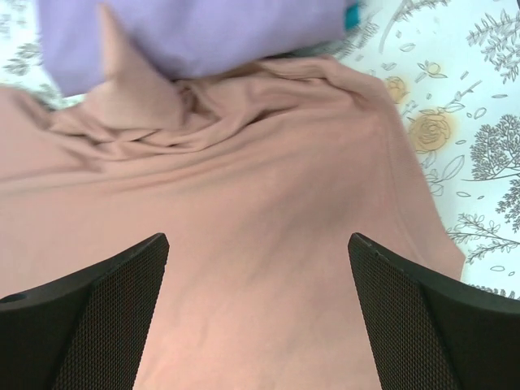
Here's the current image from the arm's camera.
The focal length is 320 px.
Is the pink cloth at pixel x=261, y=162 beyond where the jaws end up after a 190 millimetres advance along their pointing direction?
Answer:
Nope
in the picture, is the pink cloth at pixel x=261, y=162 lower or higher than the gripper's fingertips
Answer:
Higher
